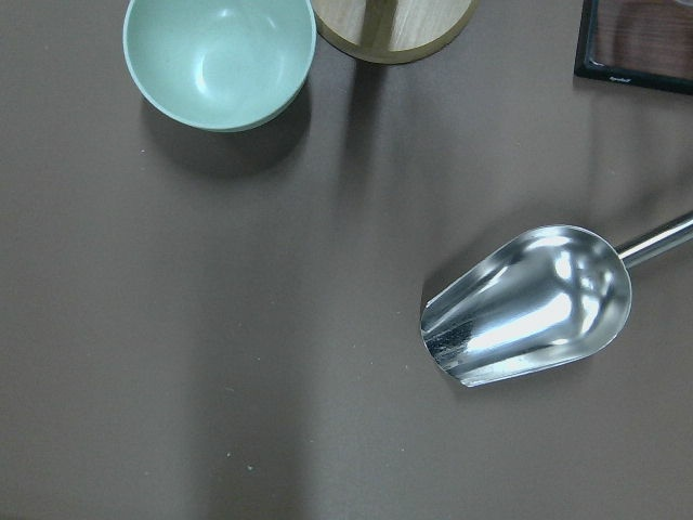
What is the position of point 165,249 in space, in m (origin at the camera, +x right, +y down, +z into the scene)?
(-0.143, -0.007, 0.393)

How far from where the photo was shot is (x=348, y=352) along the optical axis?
388 millimetres

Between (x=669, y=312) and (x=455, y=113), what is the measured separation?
0.23m

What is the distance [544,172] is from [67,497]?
44.8cm

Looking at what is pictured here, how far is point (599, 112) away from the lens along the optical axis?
1.312 feet

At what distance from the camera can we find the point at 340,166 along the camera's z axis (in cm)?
39.7

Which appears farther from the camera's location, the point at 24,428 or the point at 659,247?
the point at 24,428

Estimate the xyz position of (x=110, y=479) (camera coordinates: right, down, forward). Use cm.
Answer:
(-18.2, 16.9, 38.3)

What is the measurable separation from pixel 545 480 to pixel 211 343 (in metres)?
0.28

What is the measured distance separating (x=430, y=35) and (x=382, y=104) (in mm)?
65

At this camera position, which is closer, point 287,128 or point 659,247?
point 659,247

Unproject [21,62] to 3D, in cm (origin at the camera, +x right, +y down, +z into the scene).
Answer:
(-26.4, -15.8, 40.2)

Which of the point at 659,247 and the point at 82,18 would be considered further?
the point at 82,18

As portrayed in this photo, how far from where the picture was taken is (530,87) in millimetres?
401

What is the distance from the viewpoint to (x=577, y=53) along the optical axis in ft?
1.31

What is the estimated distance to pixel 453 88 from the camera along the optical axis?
0.40 metres

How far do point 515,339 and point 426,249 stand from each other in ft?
0.31

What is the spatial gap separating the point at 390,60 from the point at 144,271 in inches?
10.07

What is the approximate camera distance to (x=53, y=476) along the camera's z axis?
383 millimetres

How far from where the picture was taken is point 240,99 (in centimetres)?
39.1

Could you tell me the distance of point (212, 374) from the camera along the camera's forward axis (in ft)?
1.27
